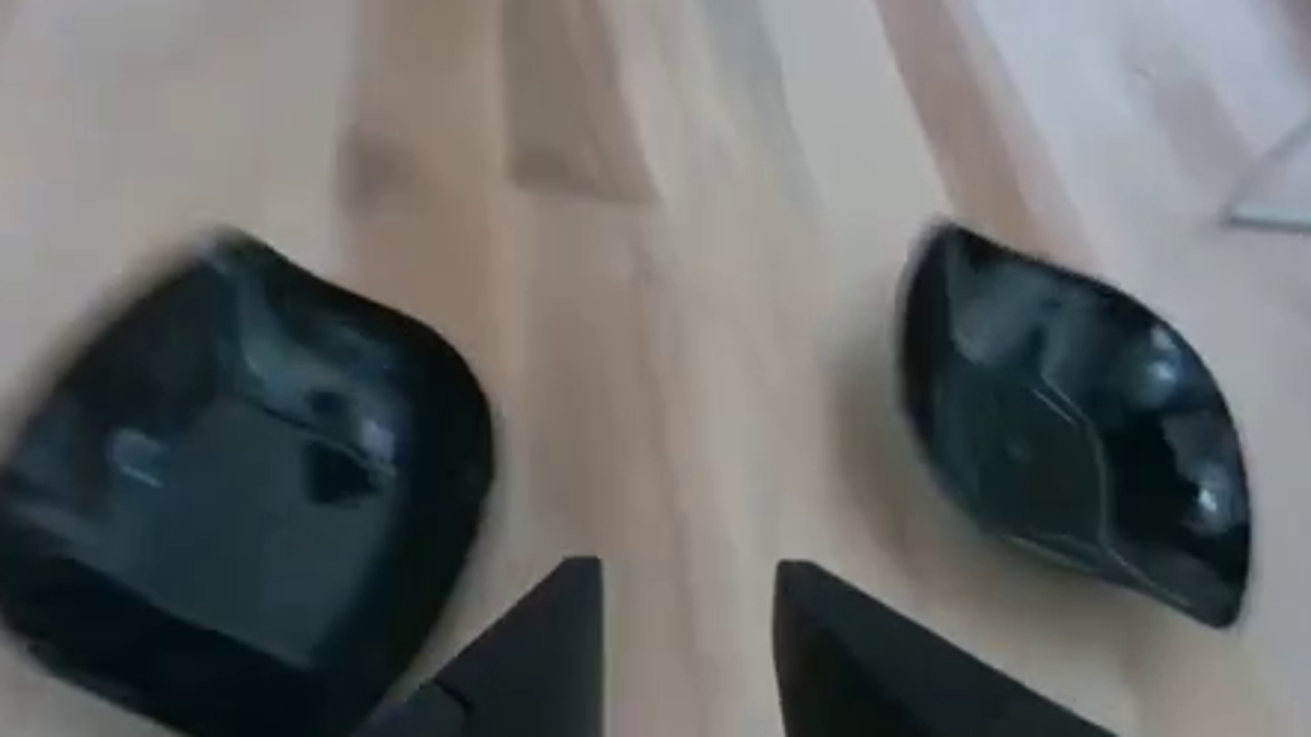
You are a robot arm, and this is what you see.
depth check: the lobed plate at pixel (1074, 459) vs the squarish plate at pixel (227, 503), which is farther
The lobed plate.
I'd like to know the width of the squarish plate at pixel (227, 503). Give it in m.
0.080 m.
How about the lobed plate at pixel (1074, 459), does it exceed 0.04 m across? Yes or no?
Yes.
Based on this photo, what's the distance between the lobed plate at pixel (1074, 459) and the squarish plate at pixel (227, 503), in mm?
181 mm.
